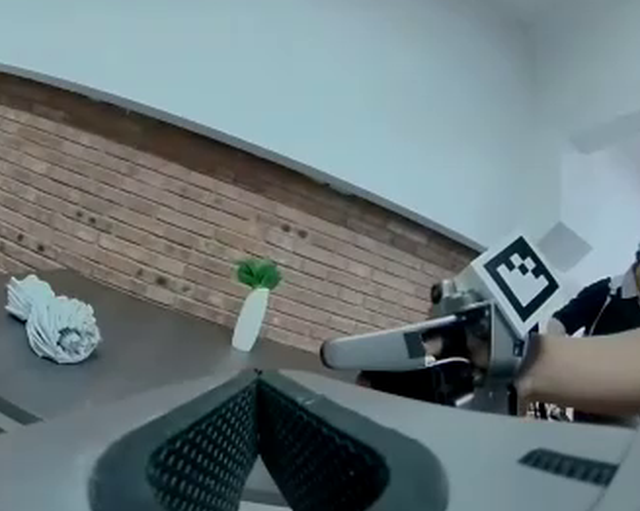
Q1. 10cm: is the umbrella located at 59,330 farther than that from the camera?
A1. yes

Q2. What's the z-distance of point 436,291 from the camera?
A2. 27cm

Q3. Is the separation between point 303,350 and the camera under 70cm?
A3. no

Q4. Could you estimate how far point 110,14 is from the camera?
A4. 80cm

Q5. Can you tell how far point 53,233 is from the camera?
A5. 86cm

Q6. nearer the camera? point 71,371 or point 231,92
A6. point 71,371

